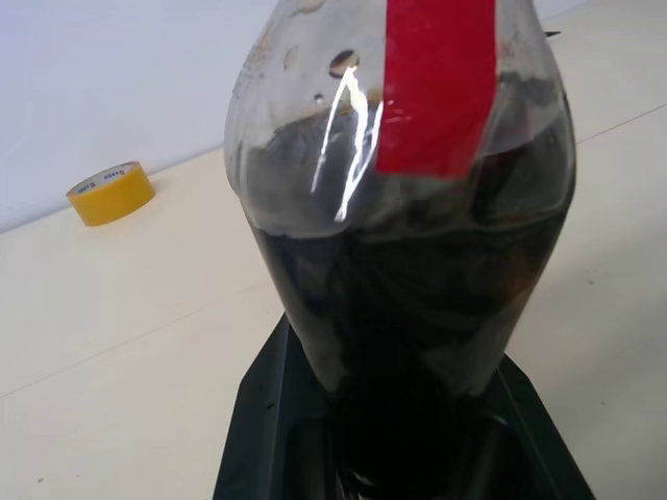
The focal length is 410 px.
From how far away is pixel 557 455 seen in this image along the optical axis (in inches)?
2.32

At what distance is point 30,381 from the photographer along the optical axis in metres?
0.258

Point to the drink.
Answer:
(405,303)

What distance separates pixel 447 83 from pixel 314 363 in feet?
0.144

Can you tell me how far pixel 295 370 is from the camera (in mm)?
65

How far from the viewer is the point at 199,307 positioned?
0.271 metres

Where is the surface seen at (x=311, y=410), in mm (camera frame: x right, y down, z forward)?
(-3, 23, 60)

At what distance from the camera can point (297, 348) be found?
0.070 m

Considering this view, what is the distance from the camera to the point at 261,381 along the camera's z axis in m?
0.066

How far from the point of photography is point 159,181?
21.45 inches

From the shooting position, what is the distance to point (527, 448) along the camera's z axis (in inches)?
2.34

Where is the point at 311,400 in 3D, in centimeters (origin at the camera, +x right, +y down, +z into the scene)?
(-0.3, 2.2, 6.1)
